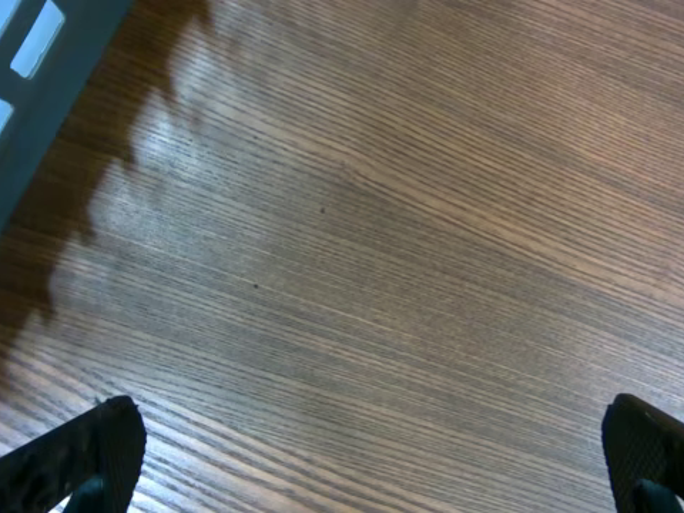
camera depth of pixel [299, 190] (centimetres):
21
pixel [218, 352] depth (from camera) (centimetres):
21
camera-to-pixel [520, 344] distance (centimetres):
21
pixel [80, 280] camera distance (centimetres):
21
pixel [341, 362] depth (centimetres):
21
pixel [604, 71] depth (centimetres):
22
